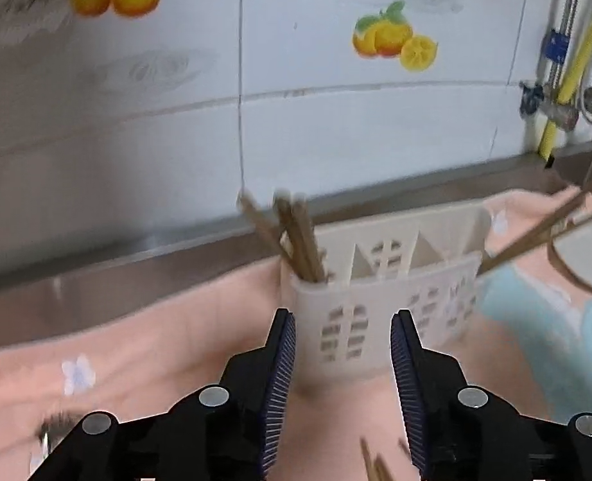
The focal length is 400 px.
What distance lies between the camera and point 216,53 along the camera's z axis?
0.27 meters

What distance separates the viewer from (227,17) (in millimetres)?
256

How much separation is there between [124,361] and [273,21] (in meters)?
0.32

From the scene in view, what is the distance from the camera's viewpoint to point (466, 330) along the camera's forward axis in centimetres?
37.3

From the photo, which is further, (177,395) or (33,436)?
(177,395)

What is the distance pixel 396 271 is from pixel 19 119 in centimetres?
34.3

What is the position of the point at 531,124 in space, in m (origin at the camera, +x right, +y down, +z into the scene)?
(0.330, -0.162, 0.470)

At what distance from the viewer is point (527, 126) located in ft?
1.54

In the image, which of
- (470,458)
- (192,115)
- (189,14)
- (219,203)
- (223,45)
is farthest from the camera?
(219,203)

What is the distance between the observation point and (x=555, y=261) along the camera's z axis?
0.48m

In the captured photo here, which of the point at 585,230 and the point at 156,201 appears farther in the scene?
the point at 585,230

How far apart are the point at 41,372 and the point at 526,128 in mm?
660

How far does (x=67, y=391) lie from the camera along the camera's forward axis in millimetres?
314

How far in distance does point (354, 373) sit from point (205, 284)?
156 mm

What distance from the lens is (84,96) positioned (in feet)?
0.81

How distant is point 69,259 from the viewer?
0.31 m

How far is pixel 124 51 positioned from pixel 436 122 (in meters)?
0.32

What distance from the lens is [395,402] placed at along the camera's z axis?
33.4 cm

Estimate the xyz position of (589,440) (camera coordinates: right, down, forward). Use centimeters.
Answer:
(5.5, 4.0, 5.3)

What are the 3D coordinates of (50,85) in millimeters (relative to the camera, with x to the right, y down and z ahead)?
(-181, -107, 230)

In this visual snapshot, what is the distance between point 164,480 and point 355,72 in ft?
1.11

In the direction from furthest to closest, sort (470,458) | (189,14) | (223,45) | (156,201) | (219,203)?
1. (219,203)
2. (156,201)
3. (223,45)
4. (189,14)
5. (470,458)

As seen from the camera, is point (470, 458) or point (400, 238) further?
point (400, 238)
